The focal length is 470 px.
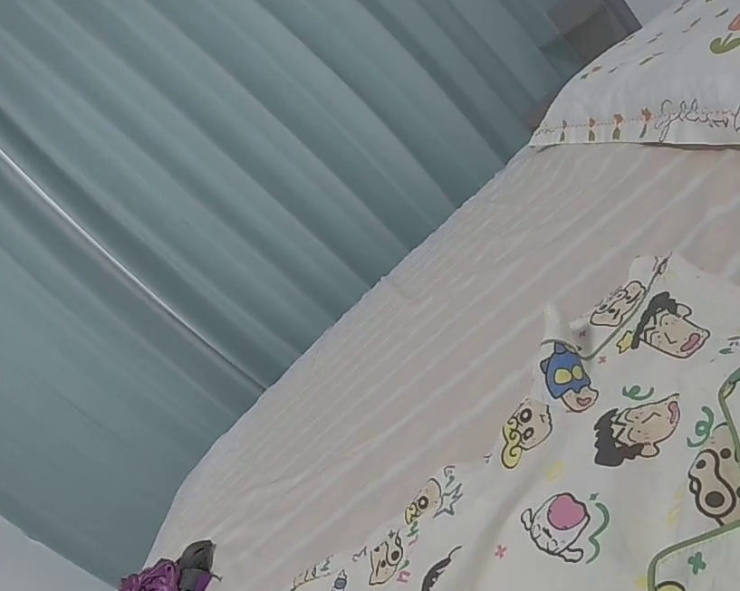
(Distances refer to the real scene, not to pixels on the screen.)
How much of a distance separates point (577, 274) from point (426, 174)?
114.2cm

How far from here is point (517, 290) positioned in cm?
53.2

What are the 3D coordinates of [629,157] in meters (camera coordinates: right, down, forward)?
(0.335, -0.203, 0.578)

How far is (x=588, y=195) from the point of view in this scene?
58.7 centimetres

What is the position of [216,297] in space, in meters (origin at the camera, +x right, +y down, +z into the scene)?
(-0.538, -0.007, 1.671)

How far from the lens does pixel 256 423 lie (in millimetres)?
1186

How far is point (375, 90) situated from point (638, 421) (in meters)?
1.432

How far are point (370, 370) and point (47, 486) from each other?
2135 millimetres

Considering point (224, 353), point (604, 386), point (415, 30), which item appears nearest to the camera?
point (604, 386)

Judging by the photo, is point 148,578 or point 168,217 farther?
point 168,217

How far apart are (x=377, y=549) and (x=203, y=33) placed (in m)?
1.590

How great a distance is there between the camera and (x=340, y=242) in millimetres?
1596

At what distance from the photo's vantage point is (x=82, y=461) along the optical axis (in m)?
1.923

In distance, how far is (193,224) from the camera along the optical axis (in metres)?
1.598

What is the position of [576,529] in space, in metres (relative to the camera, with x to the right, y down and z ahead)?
(0.103, 0.116, 0.200)

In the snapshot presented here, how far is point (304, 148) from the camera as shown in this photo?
1.522 meters

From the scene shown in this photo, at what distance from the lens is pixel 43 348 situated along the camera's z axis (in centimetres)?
175.9

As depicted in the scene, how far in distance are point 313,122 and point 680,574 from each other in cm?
154.2

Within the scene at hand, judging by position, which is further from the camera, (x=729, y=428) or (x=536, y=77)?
(x=536, y=77)

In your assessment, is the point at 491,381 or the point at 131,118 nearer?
the point at 491,381

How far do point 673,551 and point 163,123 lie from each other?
1714 millimetres

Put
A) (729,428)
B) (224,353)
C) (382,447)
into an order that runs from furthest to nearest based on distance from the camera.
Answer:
(224,353) > (382,447) > (729,428)

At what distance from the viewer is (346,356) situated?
3.141ft
